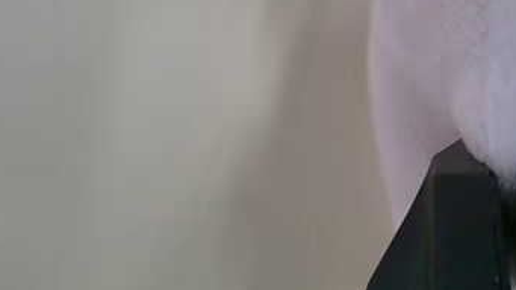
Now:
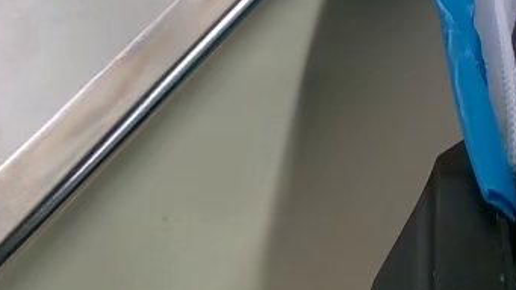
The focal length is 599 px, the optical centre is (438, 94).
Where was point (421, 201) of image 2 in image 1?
on the gripper
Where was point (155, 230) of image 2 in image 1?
out of view
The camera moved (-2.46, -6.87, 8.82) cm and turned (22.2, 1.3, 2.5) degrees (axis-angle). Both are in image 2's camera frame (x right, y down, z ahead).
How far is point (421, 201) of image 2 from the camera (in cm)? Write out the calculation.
Same point in image 1: it moves with the camera, so can't triangulate
Depth ≈ 7.4 cm
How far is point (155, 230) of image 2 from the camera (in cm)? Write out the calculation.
Same point in image 1: out of view, so can't triangulate
Depth ≈ 10.9 cm
